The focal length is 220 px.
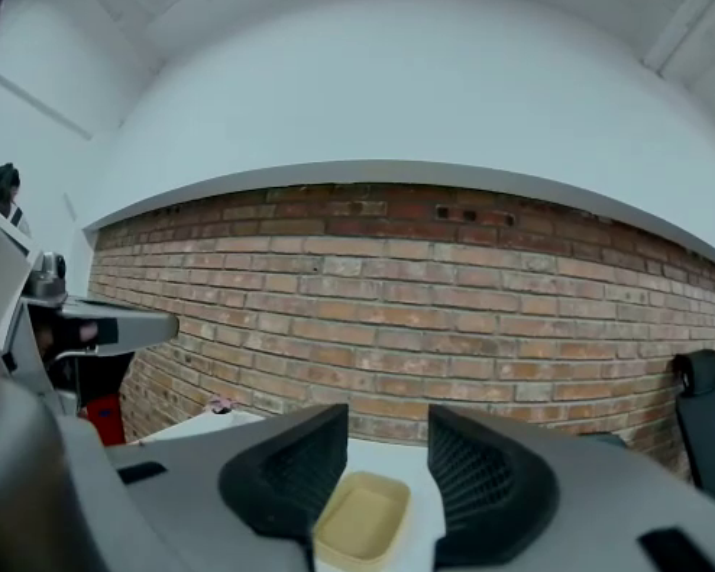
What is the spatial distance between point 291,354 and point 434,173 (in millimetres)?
588

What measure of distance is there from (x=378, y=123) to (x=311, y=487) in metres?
0.632

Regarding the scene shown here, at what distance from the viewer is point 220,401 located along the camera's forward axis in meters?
0.461

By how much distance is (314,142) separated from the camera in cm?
50.3

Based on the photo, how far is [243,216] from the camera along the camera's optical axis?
0.694 meters

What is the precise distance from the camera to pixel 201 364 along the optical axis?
64.6cm

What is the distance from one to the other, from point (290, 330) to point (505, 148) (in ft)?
2.339

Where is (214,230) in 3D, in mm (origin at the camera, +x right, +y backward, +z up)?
(-511, -719, 198)

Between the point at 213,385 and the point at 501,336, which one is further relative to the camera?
the point at 213,385

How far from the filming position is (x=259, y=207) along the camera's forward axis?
0.683 metres

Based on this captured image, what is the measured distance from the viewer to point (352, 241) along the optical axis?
58.7cm

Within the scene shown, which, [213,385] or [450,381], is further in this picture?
[213,385]

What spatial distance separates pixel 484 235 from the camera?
507 millimetres

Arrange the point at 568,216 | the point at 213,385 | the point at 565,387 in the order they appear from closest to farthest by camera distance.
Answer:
1. the point at 565,387
2. the point at 568,216
3. the point at 213,385

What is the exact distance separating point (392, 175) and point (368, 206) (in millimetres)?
112

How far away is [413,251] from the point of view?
545 millimetres

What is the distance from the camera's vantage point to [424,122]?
0.448 m

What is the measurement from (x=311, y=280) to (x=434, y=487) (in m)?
0.560

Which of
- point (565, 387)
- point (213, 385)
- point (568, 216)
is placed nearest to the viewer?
point (565, 387)

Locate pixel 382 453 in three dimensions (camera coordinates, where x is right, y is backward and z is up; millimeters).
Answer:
(49, -428, -393)

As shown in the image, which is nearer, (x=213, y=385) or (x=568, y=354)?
(x=568, y=354)

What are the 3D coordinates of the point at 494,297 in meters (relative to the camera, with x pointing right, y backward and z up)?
(0.339, -0.478, -0.026)

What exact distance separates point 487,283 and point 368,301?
306 mm
